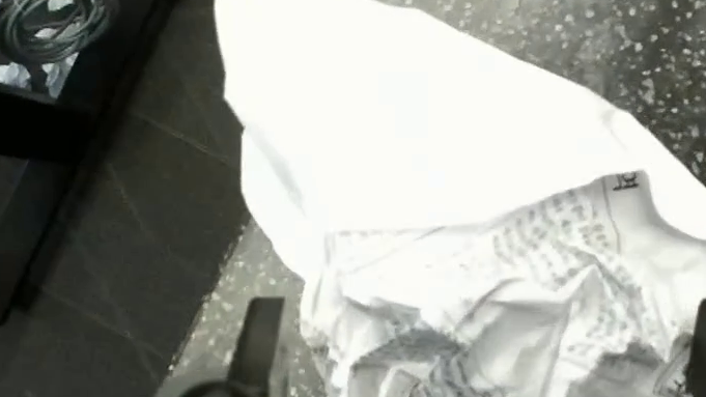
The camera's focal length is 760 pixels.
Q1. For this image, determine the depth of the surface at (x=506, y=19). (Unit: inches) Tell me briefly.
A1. The surface at (x=506, y=19) sits 9 in from the camera.

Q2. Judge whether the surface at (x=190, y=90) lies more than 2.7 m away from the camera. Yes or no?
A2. No.

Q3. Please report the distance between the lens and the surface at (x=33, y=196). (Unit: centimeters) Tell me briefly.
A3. The range from the camera to the surface at (x=33, y=196) is 115 cm.

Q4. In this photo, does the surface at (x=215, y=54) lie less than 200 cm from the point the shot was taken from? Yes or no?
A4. Yes.

